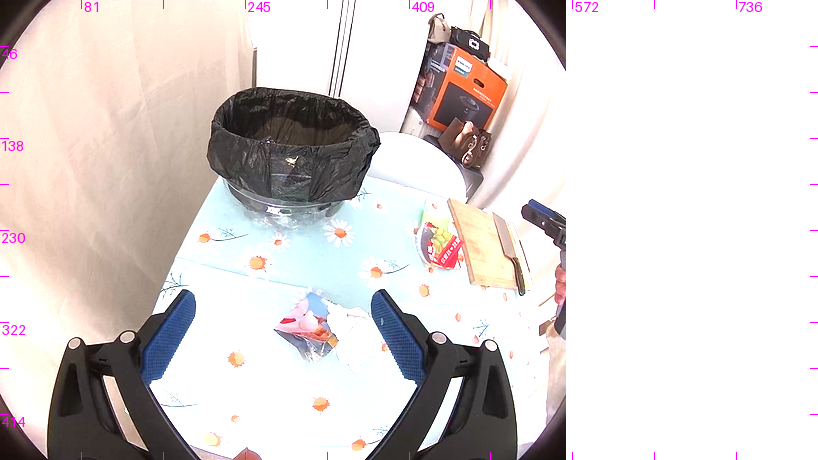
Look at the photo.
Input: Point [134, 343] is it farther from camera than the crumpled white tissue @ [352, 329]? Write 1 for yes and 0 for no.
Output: 0
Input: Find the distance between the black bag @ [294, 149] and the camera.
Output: I'd estimate 22.3cm.
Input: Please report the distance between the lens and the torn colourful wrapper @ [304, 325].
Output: Roughly 26.9cm.
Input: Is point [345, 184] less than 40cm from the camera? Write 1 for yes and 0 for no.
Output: 1
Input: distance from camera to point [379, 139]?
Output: 26.2cm or so.
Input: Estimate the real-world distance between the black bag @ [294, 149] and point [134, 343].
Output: Best guess: 22.0cm.
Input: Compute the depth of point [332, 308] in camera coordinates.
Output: It's roughly 25.0cm from the lens.
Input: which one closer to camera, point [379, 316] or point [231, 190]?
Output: It looks like point [379, 316] is nearer.
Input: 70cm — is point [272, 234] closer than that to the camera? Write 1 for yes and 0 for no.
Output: 1
